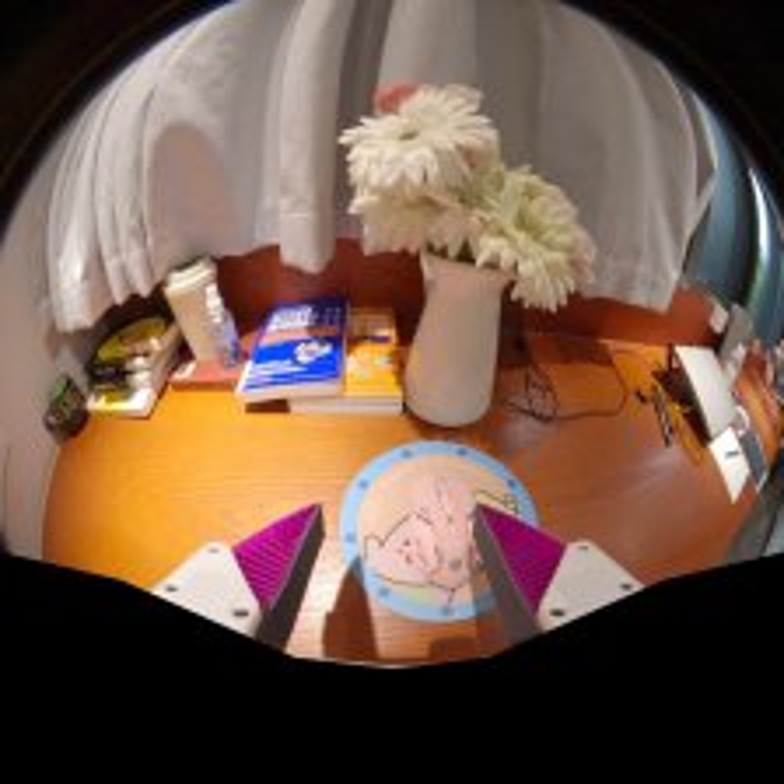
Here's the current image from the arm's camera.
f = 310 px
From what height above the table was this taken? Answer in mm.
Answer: The camera is at 314 millimetres.
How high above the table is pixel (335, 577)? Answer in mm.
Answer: It's 0 millimetres up.
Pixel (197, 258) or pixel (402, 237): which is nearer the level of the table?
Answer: Pixel (197, 258) is lower.
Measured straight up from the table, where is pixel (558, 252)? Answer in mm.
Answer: It's 258 millimetres up.
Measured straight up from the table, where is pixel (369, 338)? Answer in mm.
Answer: It's 41 millimetres up.
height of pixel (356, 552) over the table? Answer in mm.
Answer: Its height is 0 millimetres.
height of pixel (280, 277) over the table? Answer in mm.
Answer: It's 106 millimetres up.
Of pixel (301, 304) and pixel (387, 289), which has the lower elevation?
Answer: Pixel (301, 304) is lower.
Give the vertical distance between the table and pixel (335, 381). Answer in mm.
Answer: It's 60 millimetres up.
